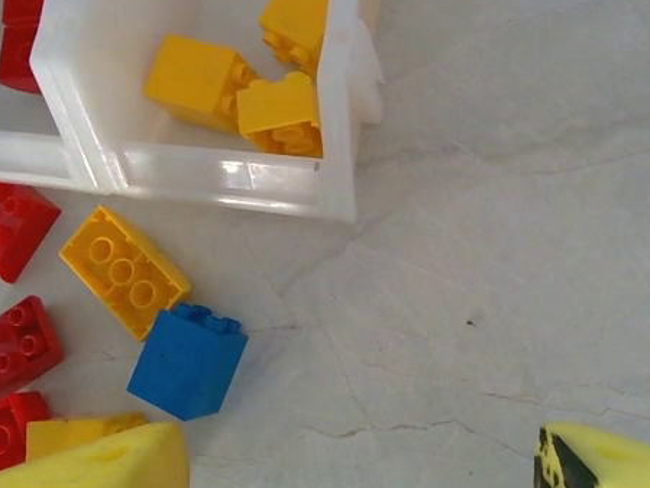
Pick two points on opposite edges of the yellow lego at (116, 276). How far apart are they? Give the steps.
Real size ≈ 3.6 cm
Opposite edges: (97, 296), (151, 242)
Size in pixels = √((151 - 97)² + (296 - 242)²) = 76 px
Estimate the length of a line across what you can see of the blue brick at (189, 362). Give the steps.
Real size ≈ 4.1 cm
Opposite edges: (144, 344), (230, 378)
Size in pixels = √((230 - 144)² + (378 - 344)²) = 92 px
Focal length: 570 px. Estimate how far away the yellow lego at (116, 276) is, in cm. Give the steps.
Depth = focal length × real size / size in pixels = 570 × 3.6 / 76 = 27.0 cm
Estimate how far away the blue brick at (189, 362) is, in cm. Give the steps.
Depth = focal length × real size / size in pixels = 570 × 4.1 / 92 = 25.4 cm
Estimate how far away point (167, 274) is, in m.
0.259
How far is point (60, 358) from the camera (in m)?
0.284
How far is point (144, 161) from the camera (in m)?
0.248
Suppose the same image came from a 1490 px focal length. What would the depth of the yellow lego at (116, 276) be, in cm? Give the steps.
Depth = focal length × real size / size in pixels = 1490 × 3.6 / 76 = 70.6 cm
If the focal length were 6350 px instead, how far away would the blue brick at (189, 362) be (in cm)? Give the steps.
Depth = focal length × real size / size in pixels = 6350 × 4.1 / 92 = 283.0 cm
